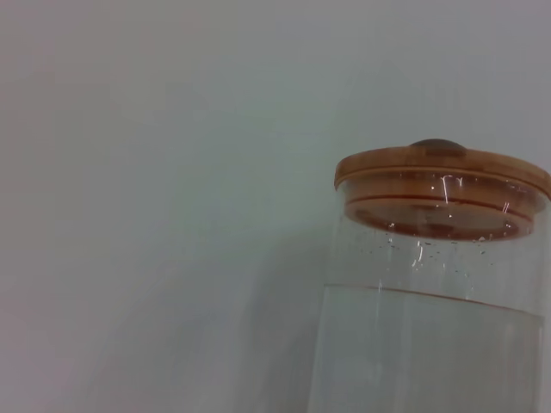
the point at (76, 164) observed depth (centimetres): 46
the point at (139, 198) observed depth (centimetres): 46
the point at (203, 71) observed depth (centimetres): 49
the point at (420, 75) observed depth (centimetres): 52
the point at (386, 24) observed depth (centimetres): 52
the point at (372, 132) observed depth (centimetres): 50
